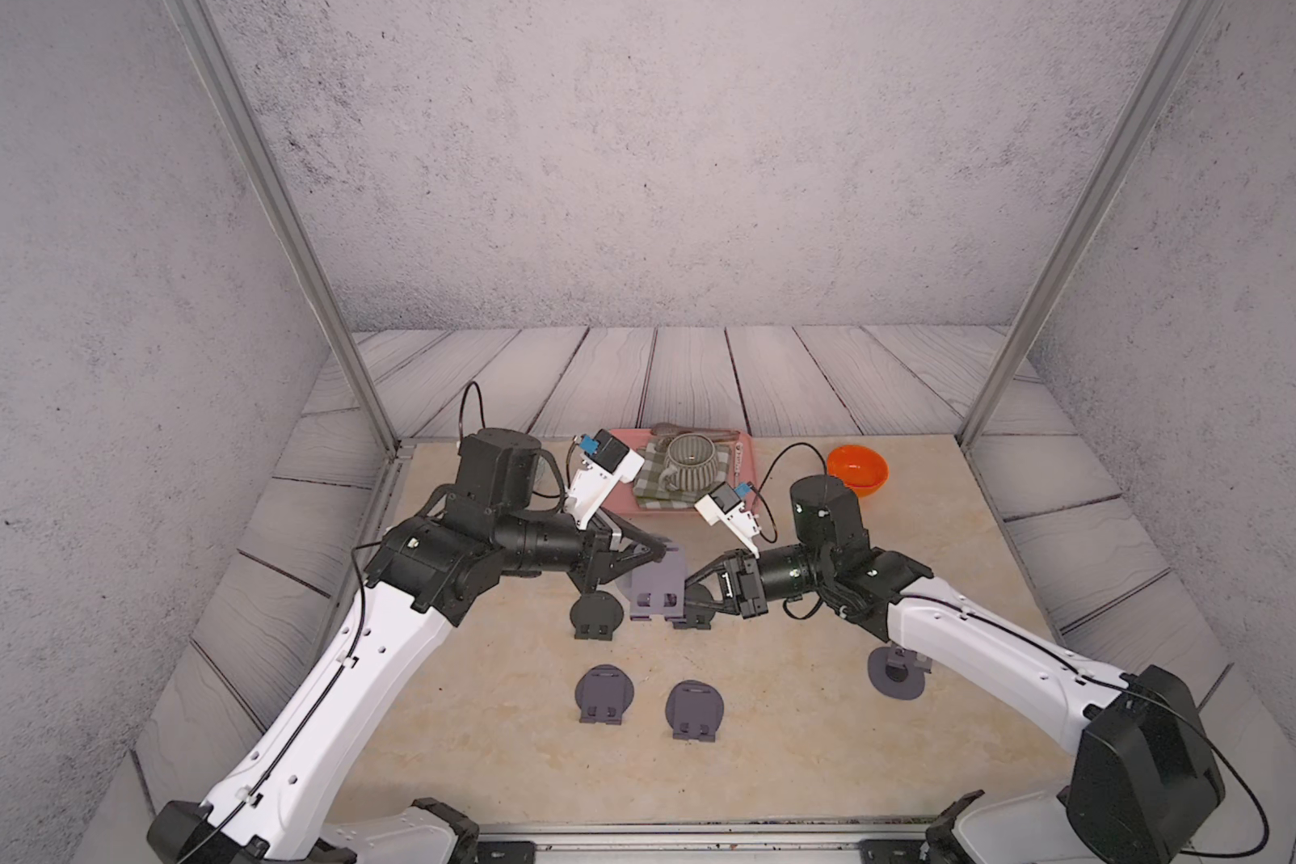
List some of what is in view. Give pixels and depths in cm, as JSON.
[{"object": "striped ceramic cup", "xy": [692, 469], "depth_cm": 108.1}, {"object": "brown wooden spoon", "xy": [666, 429], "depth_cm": 124.0}]
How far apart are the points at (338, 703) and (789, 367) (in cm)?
95.0
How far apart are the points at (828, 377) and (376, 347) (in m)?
0.845
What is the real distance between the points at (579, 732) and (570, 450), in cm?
48.2
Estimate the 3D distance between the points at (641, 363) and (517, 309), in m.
0.242
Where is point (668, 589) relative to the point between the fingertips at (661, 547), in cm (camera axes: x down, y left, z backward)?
4.5, -0.8, -0.3
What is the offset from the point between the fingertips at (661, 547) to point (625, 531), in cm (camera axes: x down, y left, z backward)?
-2.0, 3.6, 4.4
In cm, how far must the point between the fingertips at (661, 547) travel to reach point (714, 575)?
7.9
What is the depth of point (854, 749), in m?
0.853
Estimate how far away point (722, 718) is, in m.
0.877
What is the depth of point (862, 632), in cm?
61.4
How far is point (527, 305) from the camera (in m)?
1.051
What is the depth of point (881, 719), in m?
0.888
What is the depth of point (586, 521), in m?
0.569
